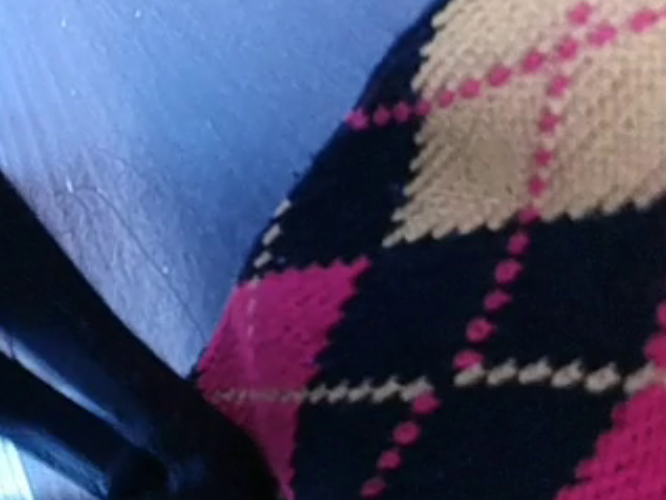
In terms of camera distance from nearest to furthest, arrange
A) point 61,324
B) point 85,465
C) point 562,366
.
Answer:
point 562,366, point 61,324, point 85,465

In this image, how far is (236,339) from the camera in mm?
98

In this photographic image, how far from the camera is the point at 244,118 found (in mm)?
115

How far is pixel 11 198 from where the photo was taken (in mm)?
86

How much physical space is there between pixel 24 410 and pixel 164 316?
1.46 inches

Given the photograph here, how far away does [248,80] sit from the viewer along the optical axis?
11.4cm

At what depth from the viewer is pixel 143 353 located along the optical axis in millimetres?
96

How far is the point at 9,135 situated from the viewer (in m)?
0.24

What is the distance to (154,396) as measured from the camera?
0.309 ft

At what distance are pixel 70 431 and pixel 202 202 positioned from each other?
0.05 metres

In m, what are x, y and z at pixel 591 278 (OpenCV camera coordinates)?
(0.023, 0.002, 0.060)

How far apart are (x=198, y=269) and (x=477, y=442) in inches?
2.94

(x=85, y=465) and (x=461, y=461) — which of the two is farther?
(x=85, y=465)

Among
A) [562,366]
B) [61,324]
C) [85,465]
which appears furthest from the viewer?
[85,465]

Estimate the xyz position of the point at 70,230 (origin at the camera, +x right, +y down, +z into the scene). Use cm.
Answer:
(-7.2, -0.6, 18.6)

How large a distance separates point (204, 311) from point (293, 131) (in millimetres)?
41

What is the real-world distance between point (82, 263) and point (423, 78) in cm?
13.0

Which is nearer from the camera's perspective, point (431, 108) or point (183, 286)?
point (431, 108)

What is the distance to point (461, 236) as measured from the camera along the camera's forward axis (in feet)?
0.23

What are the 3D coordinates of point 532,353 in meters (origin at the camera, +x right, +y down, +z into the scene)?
(0.019, 0.010, 0.064)

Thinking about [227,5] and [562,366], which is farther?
[227,5]

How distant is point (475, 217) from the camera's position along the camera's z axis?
7.0cm
